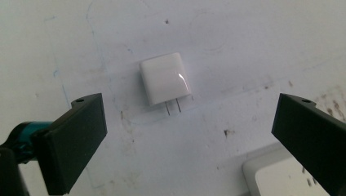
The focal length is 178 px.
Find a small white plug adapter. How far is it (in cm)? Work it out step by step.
Pixel: (165, 83)
Endpoints: (158, 56), (170, 99)
Apparent span = sqrt((170 - 158)**2 + (99 - 56)**2) = 45 px
Physical span ~ 4.9 cm
Depth = focal length * physical span / apparent span = 178 * 4.9 / 45 = 19.4 cm
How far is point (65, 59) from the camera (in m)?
0.21
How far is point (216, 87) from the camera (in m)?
0.22
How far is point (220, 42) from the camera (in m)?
0.22
